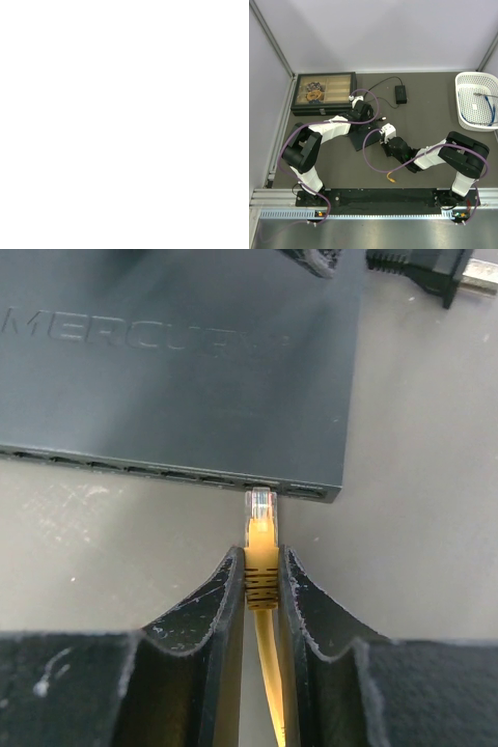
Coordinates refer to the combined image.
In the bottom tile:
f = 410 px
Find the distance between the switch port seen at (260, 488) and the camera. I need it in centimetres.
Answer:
14.8
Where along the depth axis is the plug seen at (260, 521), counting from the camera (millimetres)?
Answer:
142
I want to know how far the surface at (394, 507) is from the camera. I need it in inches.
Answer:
6.2
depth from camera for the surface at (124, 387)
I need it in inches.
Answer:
5.9
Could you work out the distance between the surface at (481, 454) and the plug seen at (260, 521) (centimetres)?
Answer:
9.7
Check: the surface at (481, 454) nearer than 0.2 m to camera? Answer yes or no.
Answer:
Yes.
